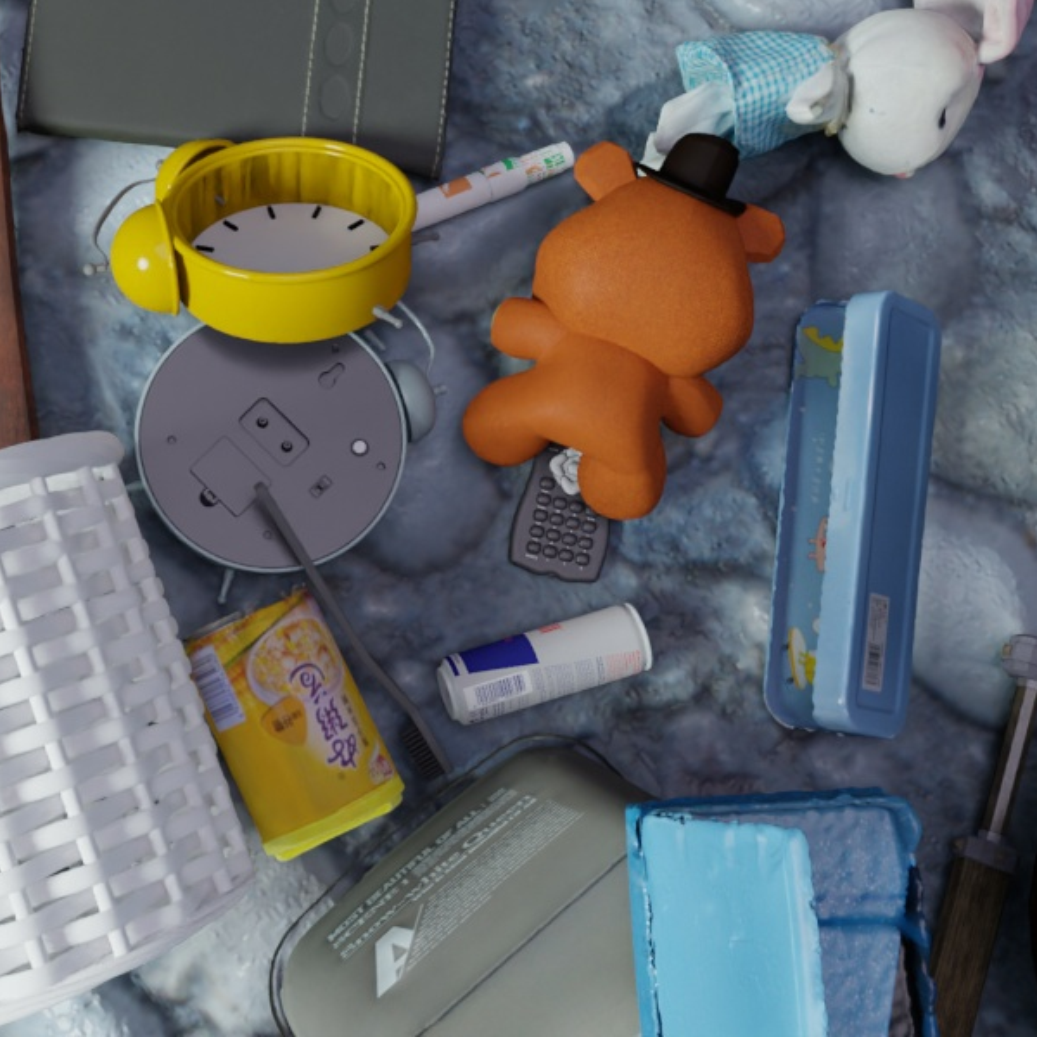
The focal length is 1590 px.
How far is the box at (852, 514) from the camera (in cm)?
75.3
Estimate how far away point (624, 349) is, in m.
0.670
